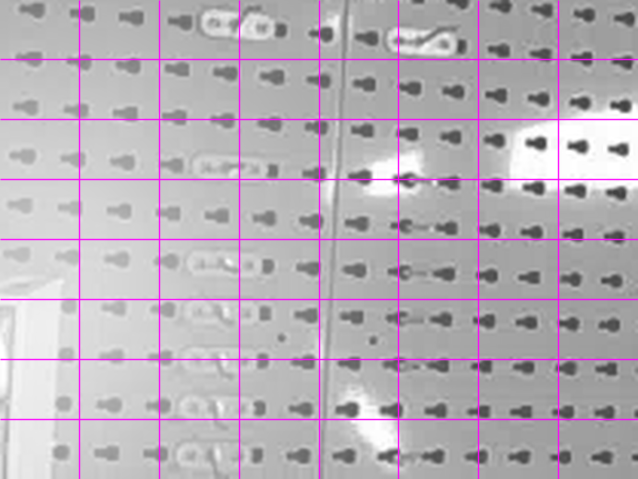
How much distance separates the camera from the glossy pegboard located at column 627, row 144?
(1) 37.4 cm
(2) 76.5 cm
2
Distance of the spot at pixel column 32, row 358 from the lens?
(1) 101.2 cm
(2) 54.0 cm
2
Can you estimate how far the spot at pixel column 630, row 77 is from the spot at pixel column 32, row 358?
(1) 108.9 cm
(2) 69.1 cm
2
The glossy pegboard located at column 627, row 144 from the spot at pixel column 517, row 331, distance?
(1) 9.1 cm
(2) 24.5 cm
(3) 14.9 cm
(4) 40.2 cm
2
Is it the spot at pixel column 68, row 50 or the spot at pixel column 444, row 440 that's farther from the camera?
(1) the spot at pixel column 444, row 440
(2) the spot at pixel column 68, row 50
1
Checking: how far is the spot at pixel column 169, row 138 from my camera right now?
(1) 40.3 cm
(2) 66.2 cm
2
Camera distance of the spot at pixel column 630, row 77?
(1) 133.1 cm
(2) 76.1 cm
2
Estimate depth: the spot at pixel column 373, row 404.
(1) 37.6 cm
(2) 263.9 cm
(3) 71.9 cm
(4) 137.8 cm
3
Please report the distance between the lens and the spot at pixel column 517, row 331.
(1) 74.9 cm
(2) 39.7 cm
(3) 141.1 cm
1
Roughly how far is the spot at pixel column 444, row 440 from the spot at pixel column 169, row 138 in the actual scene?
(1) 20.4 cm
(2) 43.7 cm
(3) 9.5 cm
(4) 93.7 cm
2
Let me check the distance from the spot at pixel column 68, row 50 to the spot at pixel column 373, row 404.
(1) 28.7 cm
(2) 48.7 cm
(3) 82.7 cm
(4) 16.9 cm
2
